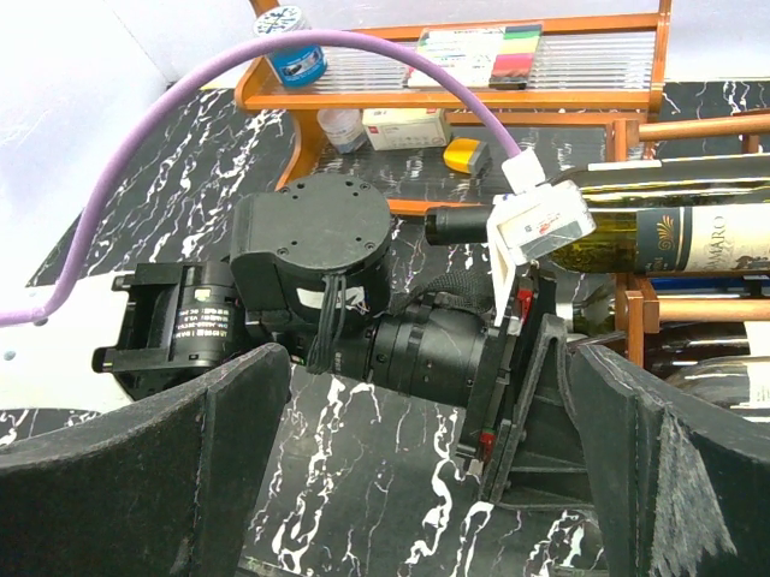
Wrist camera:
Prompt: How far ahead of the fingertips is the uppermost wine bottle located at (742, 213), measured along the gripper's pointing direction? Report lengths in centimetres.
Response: Approx. 14.9 centimetres.

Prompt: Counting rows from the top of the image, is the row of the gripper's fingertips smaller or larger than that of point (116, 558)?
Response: The row number is smaller for the gripper's fingertips.

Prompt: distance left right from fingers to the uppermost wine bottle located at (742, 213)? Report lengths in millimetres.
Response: For the uppermost wine bottle located at (742, 213): 178 millimetres to the right.

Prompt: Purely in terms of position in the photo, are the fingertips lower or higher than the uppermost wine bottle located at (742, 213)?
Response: In the photo, the fingertips appear lower than the uppermost wine bottle located at (742, 213).

